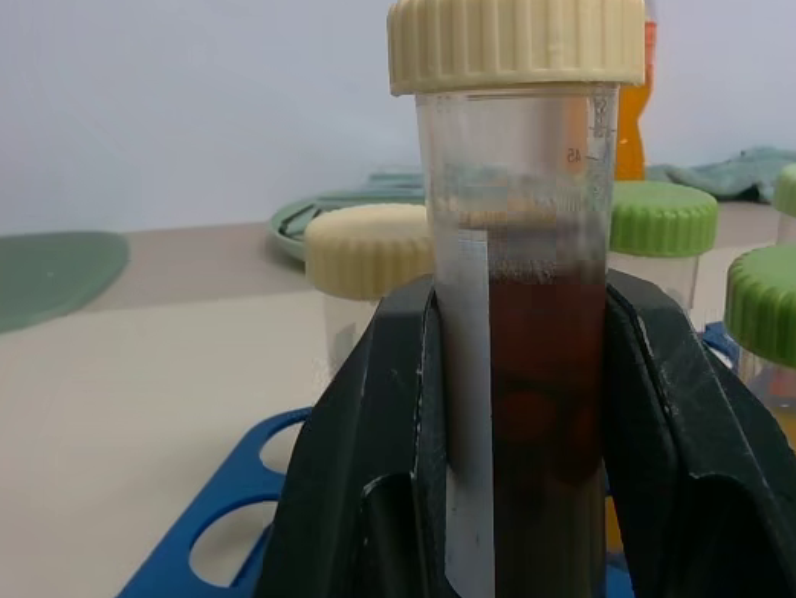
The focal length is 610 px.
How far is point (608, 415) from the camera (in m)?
0.079
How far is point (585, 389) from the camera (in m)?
0.079
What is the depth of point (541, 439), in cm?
7.8
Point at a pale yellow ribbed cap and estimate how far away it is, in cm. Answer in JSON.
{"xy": [517, 28], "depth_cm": 6.6}
